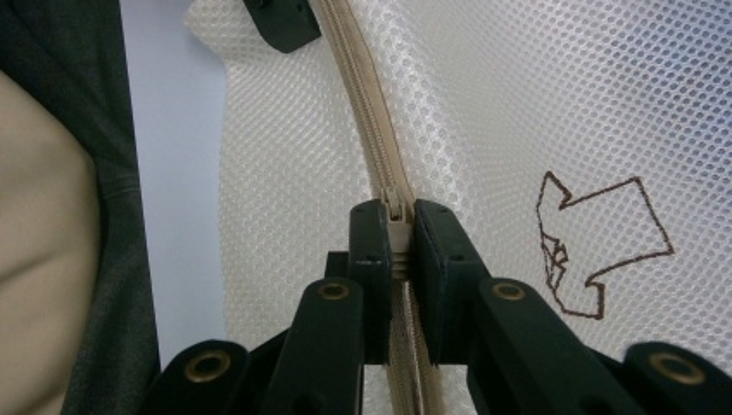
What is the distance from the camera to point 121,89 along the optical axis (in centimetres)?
25.6

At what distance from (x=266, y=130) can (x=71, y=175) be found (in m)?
0.151

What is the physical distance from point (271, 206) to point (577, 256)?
0.426ft

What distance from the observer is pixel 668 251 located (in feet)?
0.511

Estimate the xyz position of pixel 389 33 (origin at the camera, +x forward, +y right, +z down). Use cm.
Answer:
(11.3, 0.7, -5.2)

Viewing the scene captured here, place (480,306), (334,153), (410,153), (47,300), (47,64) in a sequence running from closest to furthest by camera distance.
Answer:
(480,306), (410,153), (334,153), (47,300), (47,64)

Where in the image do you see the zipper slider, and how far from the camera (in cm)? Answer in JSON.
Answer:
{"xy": [396, 222], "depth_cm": 9.8}

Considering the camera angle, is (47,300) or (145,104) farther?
(47,300)

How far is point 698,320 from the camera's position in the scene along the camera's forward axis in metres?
0.141

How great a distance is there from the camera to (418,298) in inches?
3.49

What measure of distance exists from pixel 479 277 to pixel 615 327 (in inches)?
4.39

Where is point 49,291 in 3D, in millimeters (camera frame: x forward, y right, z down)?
(202, -171, 46)

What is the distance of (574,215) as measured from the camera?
0.522 ft

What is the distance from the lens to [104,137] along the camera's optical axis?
0.829 feet

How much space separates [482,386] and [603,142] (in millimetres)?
137

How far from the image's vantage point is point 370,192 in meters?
0.115

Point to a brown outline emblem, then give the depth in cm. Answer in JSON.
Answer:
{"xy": [599, 248], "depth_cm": 15.9}

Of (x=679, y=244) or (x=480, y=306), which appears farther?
(x=679, y=244)

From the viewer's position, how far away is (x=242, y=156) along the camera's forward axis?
0.161 metres
